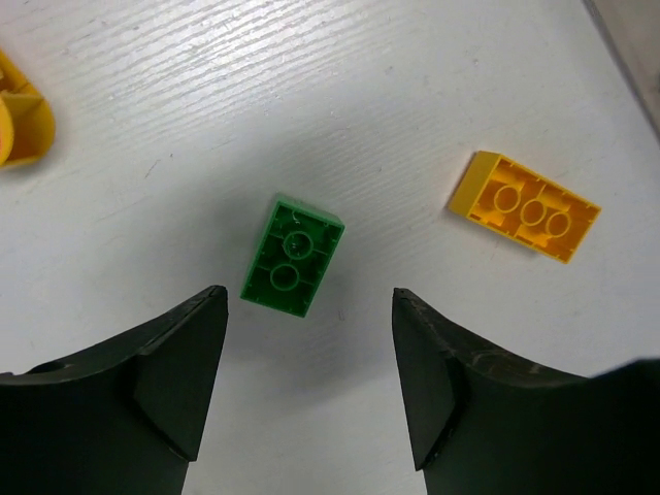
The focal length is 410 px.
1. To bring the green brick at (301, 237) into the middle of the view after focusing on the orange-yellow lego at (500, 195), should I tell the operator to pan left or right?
Left.
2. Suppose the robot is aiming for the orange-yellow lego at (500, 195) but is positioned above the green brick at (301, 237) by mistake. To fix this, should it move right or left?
Right.
